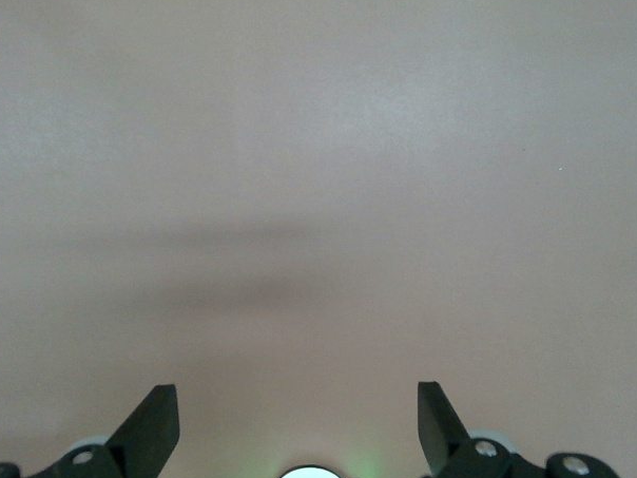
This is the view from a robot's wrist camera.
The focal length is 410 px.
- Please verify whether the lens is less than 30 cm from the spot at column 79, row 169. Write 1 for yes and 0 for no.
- 0
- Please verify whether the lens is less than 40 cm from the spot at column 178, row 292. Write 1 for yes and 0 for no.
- 0
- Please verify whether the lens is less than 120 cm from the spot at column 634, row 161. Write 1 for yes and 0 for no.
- 1
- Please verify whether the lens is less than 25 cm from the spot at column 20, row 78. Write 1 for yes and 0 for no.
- 0
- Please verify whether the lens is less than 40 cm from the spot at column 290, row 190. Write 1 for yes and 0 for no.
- 0
